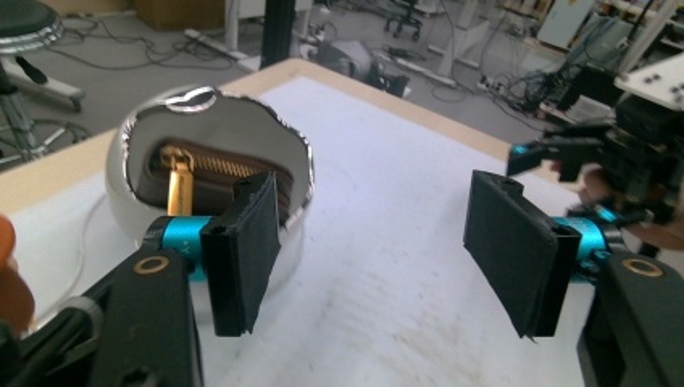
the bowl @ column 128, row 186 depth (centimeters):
19
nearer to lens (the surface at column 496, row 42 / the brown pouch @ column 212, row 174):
brown pouch @ column 212, row 174
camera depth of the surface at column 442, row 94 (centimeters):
244
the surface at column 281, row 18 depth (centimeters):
123
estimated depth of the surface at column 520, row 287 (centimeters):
8
